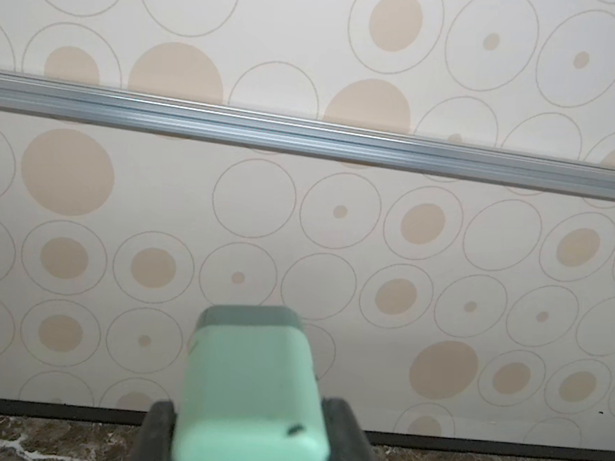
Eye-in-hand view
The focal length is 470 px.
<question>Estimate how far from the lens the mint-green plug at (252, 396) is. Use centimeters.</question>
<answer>8.5cm.</answer>
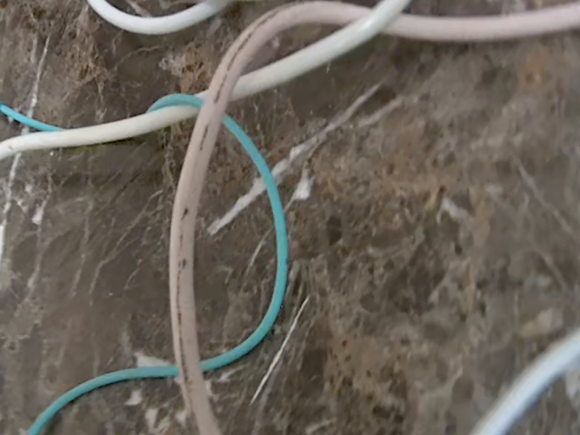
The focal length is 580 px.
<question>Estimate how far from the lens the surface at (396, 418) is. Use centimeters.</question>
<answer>17.9cm.</answer>
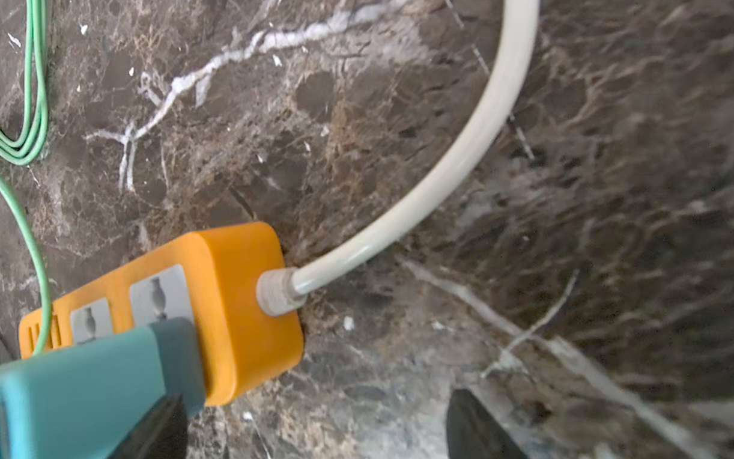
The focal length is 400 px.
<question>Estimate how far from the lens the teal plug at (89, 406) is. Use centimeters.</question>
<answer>9.2cm.</answer>
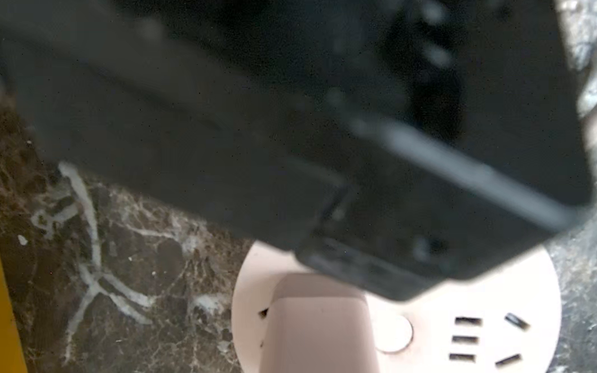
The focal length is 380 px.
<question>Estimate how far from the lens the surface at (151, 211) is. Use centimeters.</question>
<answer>14.3cm.</answer>
